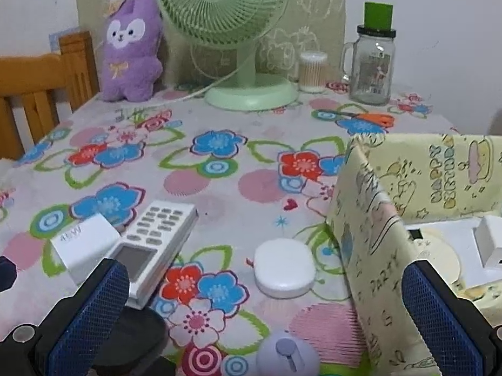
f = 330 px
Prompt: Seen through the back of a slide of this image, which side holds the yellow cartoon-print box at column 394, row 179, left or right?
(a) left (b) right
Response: (a)

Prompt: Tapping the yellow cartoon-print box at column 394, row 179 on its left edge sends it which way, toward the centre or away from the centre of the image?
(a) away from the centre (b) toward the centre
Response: (a)

